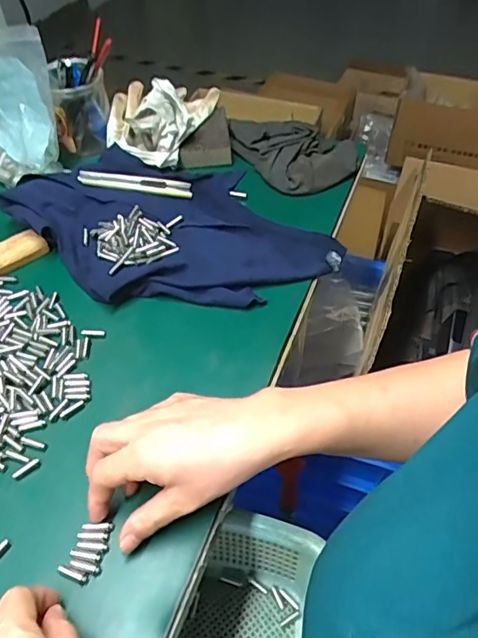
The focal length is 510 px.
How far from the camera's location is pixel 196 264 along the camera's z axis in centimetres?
50.3

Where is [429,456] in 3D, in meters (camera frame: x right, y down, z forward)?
(0.095, 0.069, 0.252)

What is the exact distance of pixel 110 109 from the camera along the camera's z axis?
65.6 cm

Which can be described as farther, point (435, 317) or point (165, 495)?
point (435, 317)

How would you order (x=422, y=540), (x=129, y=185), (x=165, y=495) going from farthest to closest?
(x=129, y=185) → (x=165, y=495) → (x=422, y=540)

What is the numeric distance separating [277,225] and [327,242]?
0.063 meters

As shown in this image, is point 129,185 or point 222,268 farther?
point 129,185

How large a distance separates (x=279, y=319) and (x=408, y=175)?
27.72 inches

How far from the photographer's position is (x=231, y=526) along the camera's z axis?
0.436m

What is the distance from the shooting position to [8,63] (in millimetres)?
583

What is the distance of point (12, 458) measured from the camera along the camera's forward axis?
392 millimetres

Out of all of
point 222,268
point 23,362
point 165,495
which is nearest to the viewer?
point 165,495

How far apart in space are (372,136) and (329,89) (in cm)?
28.9

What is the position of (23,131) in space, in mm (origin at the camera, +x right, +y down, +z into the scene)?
(-251, -219, 591)

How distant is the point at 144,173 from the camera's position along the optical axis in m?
0.585

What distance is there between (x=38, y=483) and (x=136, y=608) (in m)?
0.119

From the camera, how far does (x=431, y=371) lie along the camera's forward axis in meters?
0.377

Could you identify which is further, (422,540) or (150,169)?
(150,169)

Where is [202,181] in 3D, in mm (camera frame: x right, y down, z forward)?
(-42, -158, 578)

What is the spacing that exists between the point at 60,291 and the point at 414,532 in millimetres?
401

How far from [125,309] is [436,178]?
72.0 cm

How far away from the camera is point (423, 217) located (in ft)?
2.631

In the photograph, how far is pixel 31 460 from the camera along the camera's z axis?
39.1 cm
